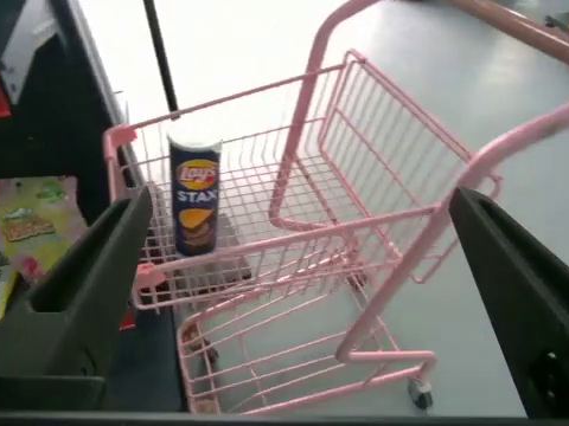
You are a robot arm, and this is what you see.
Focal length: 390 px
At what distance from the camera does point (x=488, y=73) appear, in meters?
2.348 m

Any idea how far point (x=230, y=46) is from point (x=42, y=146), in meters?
2.000 m

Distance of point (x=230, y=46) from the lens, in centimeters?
247.0 cm

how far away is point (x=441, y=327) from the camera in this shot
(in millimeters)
1200 mm

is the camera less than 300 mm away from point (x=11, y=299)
no

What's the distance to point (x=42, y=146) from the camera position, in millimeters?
707 mm

